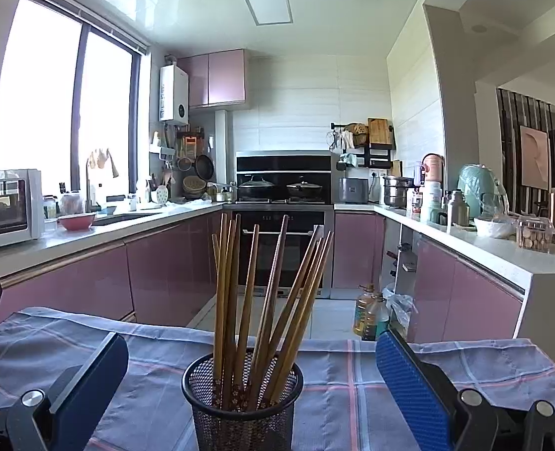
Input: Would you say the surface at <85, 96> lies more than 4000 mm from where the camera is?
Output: No
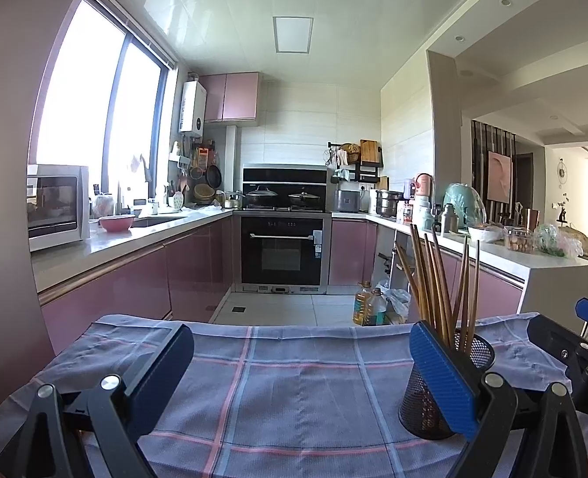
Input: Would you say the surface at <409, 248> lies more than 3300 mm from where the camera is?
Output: No
